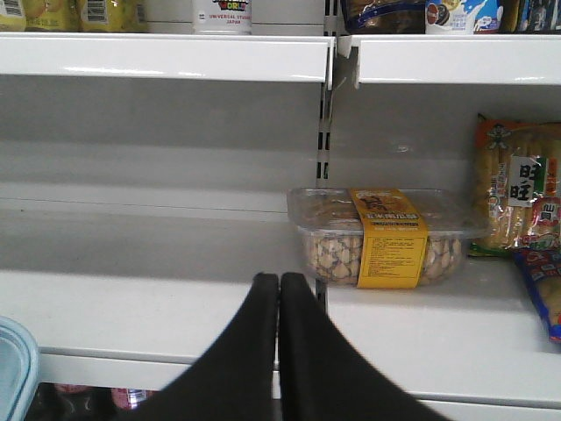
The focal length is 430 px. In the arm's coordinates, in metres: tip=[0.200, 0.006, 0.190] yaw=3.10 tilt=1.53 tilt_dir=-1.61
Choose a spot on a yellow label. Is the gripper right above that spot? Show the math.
Yellow label: at (396, 232)
Spot straight below the gripper: below the image
Gap right in the image ≈ 0.138 m
Gap up in the image ≈ 0.341 m
Image right, in the arm's axes = (cos(yaw), sin(yaw)) = (cos(3.10), sin(3.10)) = (-0.999, 0.042)
Image up, in the arm's axes = (-sin(yaw), cos(yaw)) = (-0.042, -0.999)
Move = gap right × image right + gap up × image up = 0.138 × (-0.999, 0.042) + 0.341 × (-0.042, -0.999) = (-0.152, -0.335) m
New position = tip + move = (0.200, 0.006) + (-0.152, -0.335) = (0.048, -0.329) m
Length of the move = √((-0.152)² + (-0.335)²) = 0.368 m
Lined up (within 0.02 m)? 0.368 ≥ 0.02, so no
